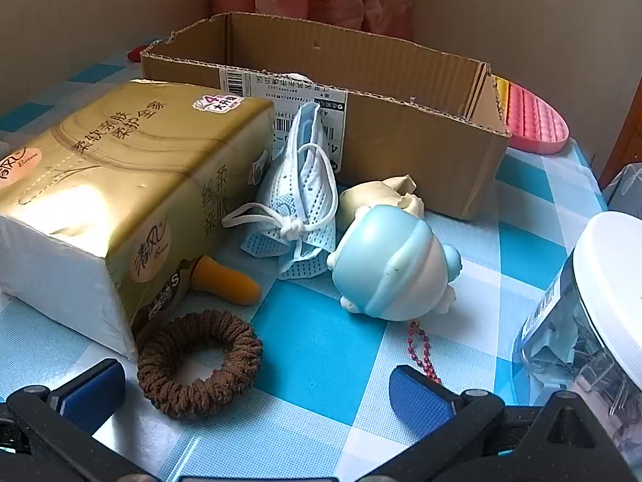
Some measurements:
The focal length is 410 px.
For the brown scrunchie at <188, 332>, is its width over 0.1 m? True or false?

False.

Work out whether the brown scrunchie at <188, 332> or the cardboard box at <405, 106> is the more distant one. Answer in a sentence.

Comparing the cardboard box at <405, 106> and the brown scrunchie at <188, 332>, the more distant object is the cardboard box.

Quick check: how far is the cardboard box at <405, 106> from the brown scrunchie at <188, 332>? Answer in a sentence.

The brown scrunchie at <188, 332> lies at a distance from the cardboard box at <405, 106> of about 6.0 in.

